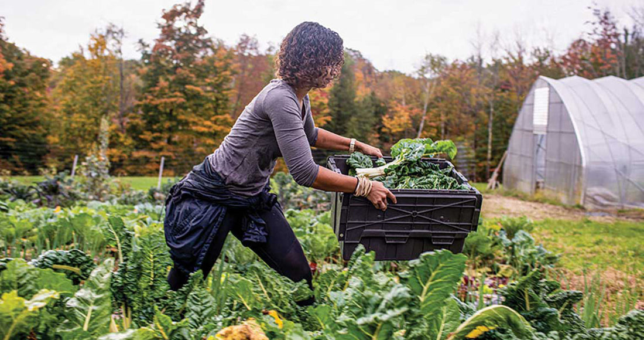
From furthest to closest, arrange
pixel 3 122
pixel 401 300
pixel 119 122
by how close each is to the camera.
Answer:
pixel 119 122 → pixel 3 122 → pixel 401 300

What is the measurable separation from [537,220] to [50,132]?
55.1ft

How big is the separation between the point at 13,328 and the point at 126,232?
2.28ft

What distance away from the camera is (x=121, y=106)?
65.6 ft

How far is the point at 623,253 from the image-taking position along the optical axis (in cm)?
595

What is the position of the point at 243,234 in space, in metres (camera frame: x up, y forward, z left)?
(-0.30, 2.29, 0.36)

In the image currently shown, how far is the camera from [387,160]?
8.66 ft

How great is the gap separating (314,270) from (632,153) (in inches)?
353

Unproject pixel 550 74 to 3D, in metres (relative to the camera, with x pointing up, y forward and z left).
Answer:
(3.88, 20.19, -9.28)

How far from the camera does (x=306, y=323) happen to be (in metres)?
1.57

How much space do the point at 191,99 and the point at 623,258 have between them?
15.6 metres

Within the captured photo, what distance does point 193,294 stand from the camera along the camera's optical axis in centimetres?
154

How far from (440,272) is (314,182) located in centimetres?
90

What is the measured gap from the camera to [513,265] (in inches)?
161

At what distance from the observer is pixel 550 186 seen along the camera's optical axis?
1175 cm

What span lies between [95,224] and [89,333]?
103 inches

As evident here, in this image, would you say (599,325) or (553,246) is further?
(553,246)

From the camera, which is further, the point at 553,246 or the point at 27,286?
the point at 553,246

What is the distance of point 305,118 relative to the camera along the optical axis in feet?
7.84

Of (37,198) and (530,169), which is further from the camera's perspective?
(530,169)

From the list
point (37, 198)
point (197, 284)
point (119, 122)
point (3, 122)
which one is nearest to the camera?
point (197, 284)

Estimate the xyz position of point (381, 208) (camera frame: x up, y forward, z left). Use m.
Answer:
(-0.15, 1.95, -0.23)

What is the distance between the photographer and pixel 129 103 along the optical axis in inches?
831
